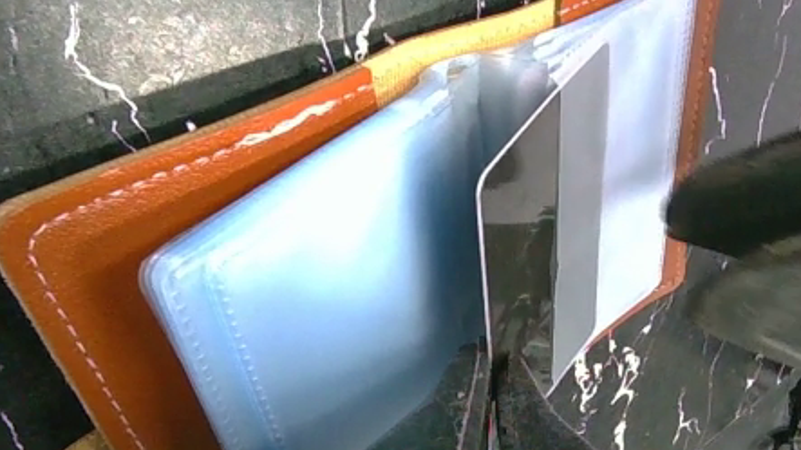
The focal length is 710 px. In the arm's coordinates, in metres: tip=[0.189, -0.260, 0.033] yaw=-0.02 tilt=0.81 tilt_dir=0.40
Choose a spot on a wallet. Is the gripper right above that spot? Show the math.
Wallet: pixel (254, 288)
Spot straight below the gripper: (434, 326)
Gap right in the picture ≈ -0.047 m
Gap up in the picture ≈ 0.042 m
Picture right, in the arm's axes = (cos(yaw), sin(yaw)) = (cos(-0.02), sin(-0.02)) = (1.000, -0.020)
Picture up, in the arm's axes = (-sin(yaw), cos(yaw)) = (0.020, 1.000)
Move = gap right * picture right + gap up * picture up = -0.047 * (1.000, -0.020) + 0.042 * (0.020, 1.000) = (-0.046, 0.043) m
Goal = tip + move = (0.189, -0.260) + (-0.046, 0.043) = (0.143, -0.217) m
Distance to move = sqrt((-0.046)^2 + 0.043^2) = 0.063 m
Lined up (within 0.02 m)? 0.063 >= 0.02, so no
